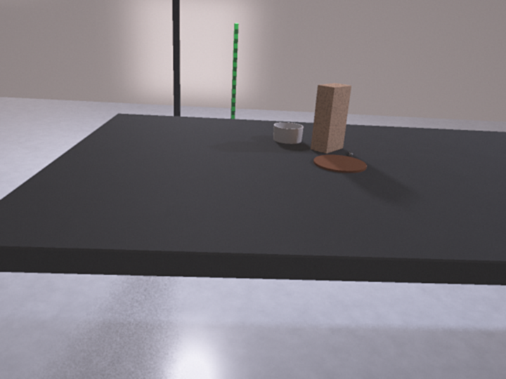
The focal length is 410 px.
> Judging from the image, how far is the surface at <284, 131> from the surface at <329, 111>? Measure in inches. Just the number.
4.3
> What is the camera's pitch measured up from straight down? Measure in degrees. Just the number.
69
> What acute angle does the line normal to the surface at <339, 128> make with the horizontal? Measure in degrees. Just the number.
0
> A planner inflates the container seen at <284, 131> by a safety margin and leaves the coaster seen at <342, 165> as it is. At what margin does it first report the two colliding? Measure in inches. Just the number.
3.8
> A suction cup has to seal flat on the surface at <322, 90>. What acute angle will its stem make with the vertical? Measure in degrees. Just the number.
89
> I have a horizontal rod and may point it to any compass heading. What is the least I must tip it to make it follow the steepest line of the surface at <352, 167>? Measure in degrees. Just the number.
1
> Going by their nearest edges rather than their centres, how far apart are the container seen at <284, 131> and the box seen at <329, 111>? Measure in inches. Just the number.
1.7
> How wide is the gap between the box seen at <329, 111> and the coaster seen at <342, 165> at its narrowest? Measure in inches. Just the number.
0.8
